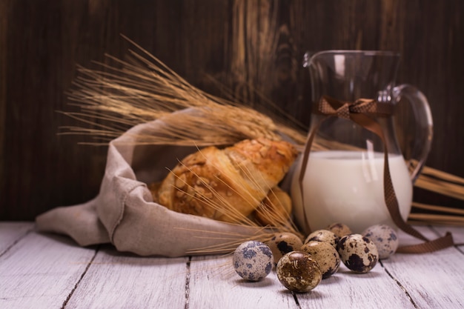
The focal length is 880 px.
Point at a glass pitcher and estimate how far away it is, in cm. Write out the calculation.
Pixel: (357, 142)
Edges: (347, 224), (369, 52)
Size in pixels = sqrt((369 - 347)^2 + (224 - 52)^2) = 173 px
Real size: about 14.2 cm
Depth = focal length * real size / size in pixels = 880 * 14.2 / 173 = 72.2 cm
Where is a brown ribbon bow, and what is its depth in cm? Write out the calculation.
Pixel: (371, 125)
Edges: (327, 95), (429, 251)
Size in pixels = sqrt((429 - 327)^2 + (251 - 95)^2) = 186 px
Real size: about 15.0 cm
Depth = focal length * real size / size in pixels = 880 * 15.0 / 186 = 71.0 cm
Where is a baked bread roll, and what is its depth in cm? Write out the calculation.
Pixel: (226, 178)
Edges: (158, 201), (296, 156)
Size in pixels = sqrt((296 - 158)^2 + (201 - 156)^2) = 145 px
Real size: about 11.6 cm
Depth = focal length * real size / size in pixels = 880 * 11.6 / 145 = 70.4 cm
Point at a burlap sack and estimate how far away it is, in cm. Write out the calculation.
Pixel: (138, 207)
Edges: (40, 216), (256, 229)
Size in pixels = sqrt((256 - 40)^2 + (229 - 216)^2) = 216 px
Real size: about 17.0 cm
Depth = focal length * real size / size in pixels = 880 * 17.0 / 216 = 69.3 cm
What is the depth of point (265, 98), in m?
0.820
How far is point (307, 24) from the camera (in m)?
0.814
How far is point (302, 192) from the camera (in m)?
0.726
